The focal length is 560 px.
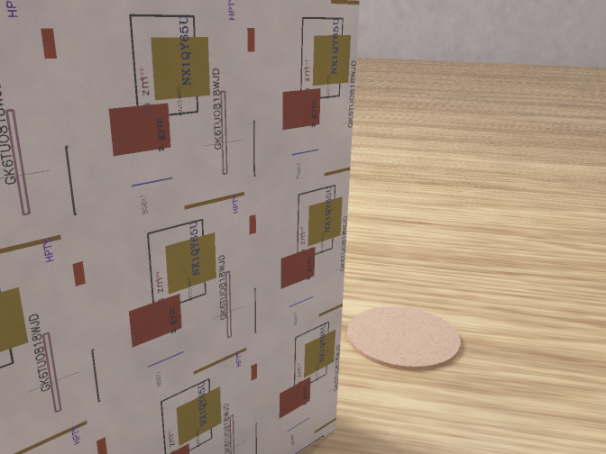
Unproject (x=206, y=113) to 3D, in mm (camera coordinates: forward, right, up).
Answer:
(249, -42, 50)

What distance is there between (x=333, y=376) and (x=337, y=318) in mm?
44

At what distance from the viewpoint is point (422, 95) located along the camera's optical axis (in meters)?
2.02

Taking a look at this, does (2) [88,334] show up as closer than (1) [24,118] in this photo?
No

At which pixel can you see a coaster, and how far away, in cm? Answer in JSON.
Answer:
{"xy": [403, 338], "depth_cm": 49.7}

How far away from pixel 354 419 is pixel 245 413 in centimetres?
11.1

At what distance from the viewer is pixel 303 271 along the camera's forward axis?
1.057 feet

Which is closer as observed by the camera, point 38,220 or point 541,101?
point 38,220

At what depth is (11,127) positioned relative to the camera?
0.20 meters

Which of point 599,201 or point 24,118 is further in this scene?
point 599,201

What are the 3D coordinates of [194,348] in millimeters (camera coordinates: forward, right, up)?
(282, -54, -61)

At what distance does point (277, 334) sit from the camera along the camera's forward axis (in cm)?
32.2

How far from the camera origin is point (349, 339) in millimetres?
495

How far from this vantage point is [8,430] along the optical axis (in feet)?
0.74

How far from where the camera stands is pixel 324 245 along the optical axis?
0.33 meters

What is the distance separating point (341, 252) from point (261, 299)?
63mm

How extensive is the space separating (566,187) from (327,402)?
75.4cm

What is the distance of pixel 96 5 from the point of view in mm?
204
